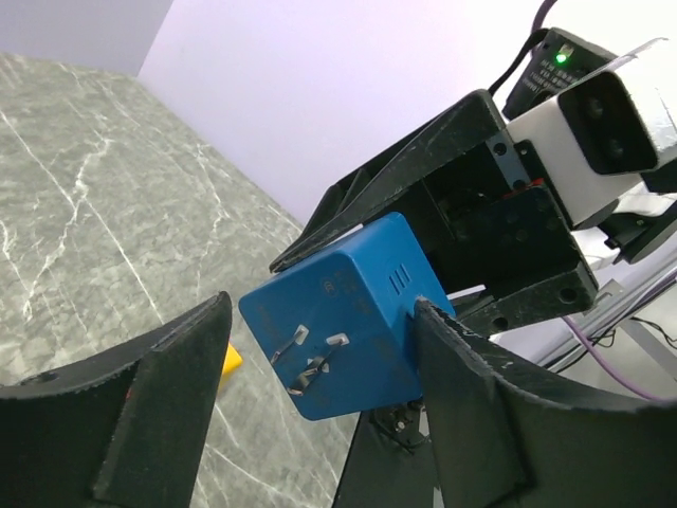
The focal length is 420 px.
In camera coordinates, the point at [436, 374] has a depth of 11 centimeters.
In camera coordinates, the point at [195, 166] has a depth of 71 centimeters.
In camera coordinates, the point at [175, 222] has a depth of 55 centimeters.
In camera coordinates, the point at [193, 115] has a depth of 85 centimeters.
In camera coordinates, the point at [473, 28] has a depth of 68 centimeters.
